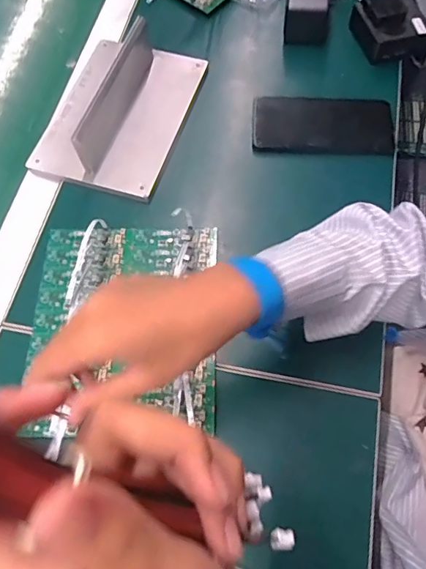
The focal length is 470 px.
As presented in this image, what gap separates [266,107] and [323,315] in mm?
256

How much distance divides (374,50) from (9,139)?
0.424m

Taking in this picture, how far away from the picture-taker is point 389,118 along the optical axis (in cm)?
50.3

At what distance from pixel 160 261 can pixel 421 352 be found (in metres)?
0.331

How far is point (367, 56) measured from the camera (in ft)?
1.762

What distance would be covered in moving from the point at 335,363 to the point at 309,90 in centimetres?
30.9

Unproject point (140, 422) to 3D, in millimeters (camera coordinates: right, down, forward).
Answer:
(-22, 42, 149)

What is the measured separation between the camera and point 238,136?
515 millimetres

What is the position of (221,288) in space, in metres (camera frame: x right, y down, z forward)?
(0.005, 0.001, 0.287)

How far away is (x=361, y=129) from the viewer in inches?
19.61

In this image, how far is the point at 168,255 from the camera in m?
0.461

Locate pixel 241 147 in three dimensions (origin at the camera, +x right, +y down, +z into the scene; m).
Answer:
(0.031, -0.151, 0.511)

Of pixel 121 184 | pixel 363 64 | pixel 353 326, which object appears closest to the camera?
pixel 353 326

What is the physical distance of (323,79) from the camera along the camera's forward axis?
532mm

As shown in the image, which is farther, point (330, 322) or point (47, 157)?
point (47, 157)

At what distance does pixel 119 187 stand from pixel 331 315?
0.255m

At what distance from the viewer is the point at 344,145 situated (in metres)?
0.499

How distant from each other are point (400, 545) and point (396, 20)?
0.527 meters

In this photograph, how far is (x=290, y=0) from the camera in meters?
0.519

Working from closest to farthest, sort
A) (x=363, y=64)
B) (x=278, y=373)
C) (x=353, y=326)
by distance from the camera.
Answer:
(x=353, y=326) → (x=278, y=373) → (x=363, y=64)

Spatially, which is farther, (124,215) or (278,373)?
(124,215)

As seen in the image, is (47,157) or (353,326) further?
(47,157)

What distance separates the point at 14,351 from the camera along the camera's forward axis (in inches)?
17.14
